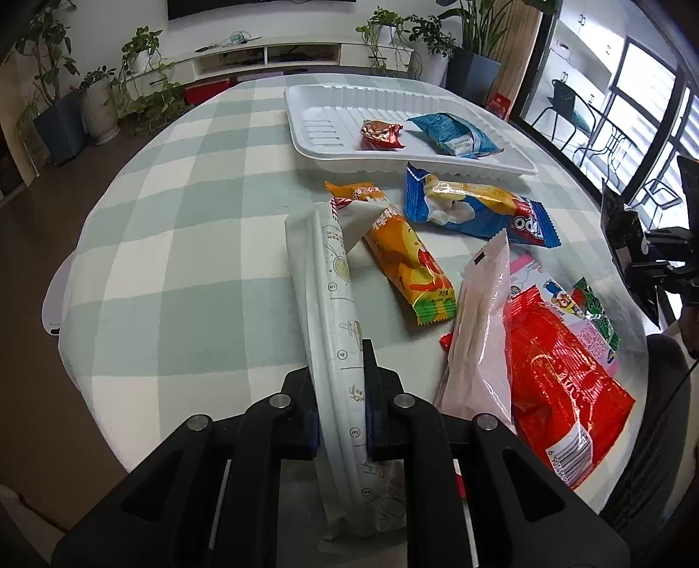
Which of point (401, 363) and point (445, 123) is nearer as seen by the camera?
point (401, 363)

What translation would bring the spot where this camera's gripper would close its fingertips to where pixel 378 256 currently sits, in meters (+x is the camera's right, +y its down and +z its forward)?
(0.023, -0.051, 0.035)

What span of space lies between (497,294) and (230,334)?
14.0cm

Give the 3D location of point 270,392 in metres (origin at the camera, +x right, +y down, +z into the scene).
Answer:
(-0.034, 0.054, 0.120)

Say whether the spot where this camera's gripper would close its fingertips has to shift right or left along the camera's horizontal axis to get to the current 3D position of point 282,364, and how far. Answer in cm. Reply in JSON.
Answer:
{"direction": "left", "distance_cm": 3.0}

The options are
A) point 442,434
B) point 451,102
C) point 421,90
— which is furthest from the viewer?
point 421,90

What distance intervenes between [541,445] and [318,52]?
2.246 m

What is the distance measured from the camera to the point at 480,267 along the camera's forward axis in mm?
140

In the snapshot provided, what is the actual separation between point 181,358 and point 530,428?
181 millimetres

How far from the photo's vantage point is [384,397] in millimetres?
80

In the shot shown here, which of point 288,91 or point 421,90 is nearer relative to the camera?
point 288,91

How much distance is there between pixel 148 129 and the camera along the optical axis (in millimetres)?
1184

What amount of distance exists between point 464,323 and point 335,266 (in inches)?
2.97

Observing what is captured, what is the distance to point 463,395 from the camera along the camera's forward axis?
0.333ft

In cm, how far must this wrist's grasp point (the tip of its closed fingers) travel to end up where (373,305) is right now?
3.4

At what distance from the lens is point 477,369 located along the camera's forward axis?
0.101 metres

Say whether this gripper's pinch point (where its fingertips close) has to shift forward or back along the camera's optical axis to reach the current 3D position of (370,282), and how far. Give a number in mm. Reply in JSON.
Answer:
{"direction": "forward", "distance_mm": 28}

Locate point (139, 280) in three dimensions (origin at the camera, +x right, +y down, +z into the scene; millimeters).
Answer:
(-137, -1, 146)

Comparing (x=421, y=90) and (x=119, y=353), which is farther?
(x=421, y=90)

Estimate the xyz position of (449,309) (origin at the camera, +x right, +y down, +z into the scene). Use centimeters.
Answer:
(6.2, 1.6, 14.5)

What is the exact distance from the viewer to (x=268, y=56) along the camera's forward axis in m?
1.375

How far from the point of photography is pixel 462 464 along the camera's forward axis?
0.063 metres

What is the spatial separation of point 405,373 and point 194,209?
0.622 ft

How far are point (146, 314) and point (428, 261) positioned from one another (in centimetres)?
17.2

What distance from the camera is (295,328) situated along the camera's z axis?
5.52 inches

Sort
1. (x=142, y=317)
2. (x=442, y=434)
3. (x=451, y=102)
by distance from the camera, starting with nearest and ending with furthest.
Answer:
(x=442, y=434) → (x=142, y=317) → (x=451, y=102)

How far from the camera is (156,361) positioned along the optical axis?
120 millimetres
